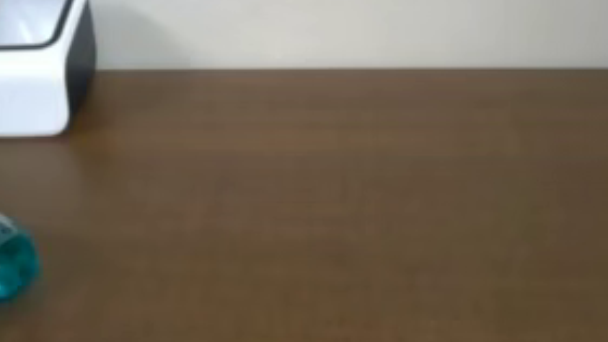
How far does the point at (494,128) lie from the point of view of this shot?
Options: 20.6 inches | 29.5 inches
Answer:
20.6 inches
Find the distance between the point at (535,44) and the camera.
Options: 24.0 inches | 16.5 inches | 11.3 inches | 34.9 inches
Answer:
24.0 inches
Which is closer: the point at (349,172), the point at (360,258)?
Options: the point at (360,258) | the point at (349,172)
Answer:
the point at (360,258)
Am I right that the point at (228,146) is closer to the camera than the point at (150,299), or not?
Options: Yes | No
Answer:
No
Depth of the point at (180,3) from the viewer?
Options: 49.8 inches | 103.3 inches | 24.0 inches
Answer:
24.0 inches
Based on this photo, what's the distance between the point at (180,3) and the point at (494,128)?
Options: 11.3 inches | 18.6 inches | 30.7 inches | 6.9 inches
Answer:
11.3 inches
